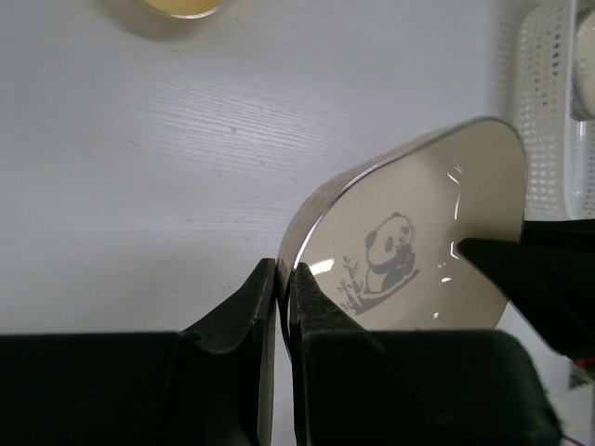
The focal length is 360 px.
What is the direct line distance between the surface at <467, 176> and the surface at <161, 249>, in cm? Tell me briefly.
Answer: Measured in 3D, the distance from the surface at <467, 176> to the surface at <161, 249> is 24.4 centimeters.
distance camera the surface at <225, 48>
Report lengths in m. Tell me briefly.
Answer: The depth of the surface at <225, 48> is 0.328 meters.
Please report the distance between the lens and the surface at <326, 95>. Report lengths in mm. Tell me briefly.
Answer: The surface at <326, 95> lies at roughly 379 millimeters from the camera.
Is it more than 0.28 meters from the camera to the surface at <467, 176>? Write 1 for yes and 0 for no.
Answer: 0
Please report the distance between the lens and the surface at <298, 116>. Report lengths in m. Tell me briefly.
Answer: The estimated depth of the surface at <298, 116> from the camera is 0.365 meters.
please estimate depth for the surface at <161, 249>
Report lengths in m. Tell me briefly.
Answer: The z-distance from the camera to the surface at <161, 249> is 0.311 meters.
